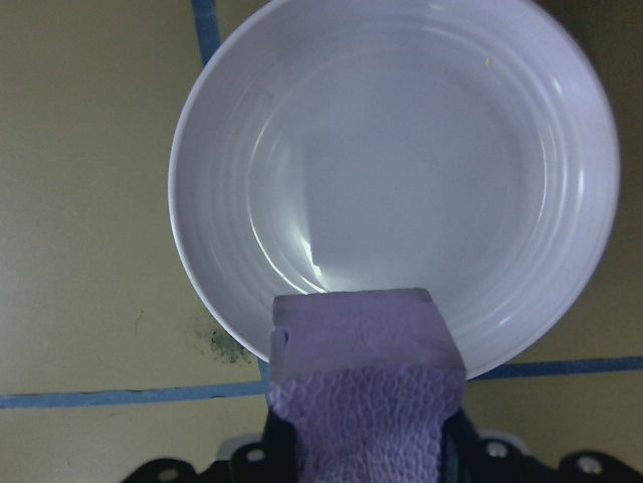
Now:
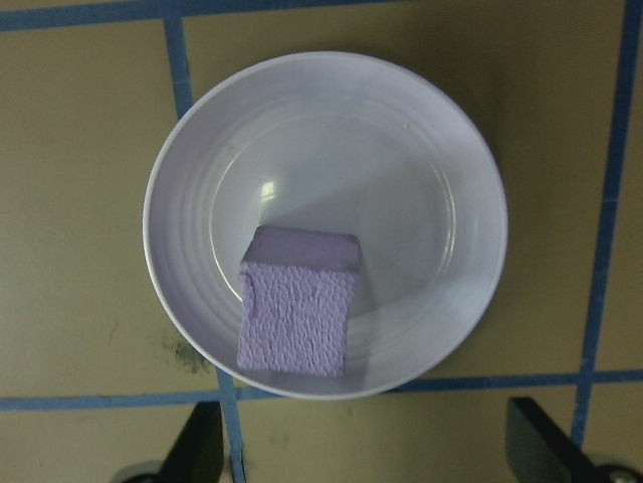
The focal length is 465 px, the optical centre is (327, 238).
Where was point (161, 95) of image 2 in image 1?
[181, 34]
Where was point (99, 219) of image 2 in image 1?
[116, 191]
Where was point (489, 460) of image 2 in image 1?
[567, 451]
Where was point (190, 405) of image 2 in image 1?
[230, 397]
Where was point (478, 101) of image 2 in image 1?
[580, 26]
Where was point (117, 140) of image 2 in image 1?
[130, 93]
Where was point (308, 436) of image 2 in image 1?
hidden
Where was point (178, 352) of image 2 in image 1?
[214, 341]
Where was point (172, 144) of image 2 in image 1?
[199, 93]
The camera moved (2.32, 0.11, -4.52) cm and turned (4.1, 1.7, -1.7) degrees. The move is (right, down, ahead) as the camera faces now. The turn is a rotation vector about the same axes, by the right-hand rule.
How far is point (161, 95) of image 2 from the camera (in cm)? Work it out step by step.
Match in image 1: (181, 34)
Lens distortion: small
Without the rotation = (181, 34) rotated by (-4.1, -1.7, 1.7) degrees = (176, 67)
Disparity in y = 67 - 95 = -28 px
Pixels from centre = 67 - 238 = -171 px
Depth = (focal length * move down - pixels from centre * move ahead) / disparity = (465 * 0.11 - (-171) * (-4.52)) / (-28) = (51.15 - 772.92) / (-28) = -721.77 / (-28) = 25.8 cm
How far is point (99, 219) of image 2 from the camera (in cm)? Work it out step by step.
Match in image 1: (116, 191)
Lens distortion: small
Without the rotation = (116, 191) rotated by (-4.1, -1.7, 1.7) degrees = (101, 218)
Disparity in x = 101 - 99 = 2 px, too small to triangulate
Estimated depth: about 27.9 cm
